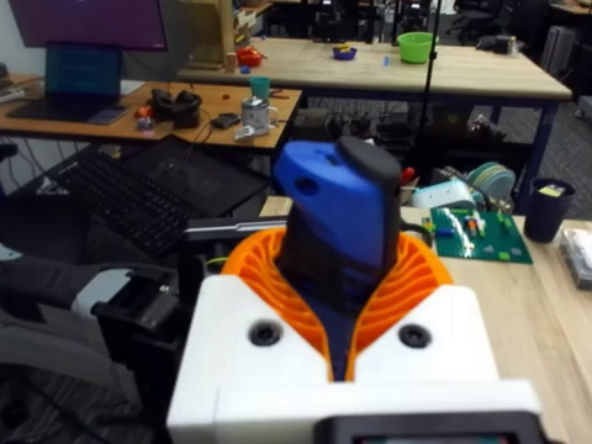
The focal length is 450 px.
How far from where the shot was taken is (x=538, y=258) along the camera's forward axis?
2.503 feet

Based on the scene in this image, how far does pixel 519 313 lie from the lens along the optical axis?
64.9 centimetres

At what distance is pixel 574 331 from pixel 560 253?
7.92 inches

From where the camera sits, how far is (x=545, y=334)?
61.2 centimetres

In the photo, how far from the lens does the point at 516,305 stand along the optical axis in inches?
26.17

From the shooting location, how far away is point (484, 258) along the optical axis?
2.512 ft

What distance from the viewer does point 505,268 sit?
741 millimetres

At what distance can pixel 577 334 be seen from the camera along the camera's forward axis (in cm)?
61.0

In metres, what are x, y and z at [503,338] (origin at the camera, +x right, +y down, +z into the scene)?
(0.287, 0.161, 0.608)

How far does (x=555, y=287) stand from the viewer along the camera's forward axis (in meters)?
0.695

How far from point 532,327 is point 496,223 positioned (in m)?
0.281

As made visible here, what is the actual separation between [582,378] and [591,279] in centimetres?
19.6

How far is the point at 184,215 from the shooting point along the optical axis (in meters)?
0.885

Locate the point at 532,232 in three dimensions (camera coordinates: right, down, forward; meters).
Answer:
(0.439, 0.020, 0.813)

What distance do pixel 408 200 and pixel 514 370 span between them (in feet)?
1.518

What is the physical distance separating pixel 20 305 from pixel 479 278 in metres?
0.622

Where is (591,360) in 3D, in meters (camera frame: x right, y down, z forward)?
(0.389, 0.183, 0.572)
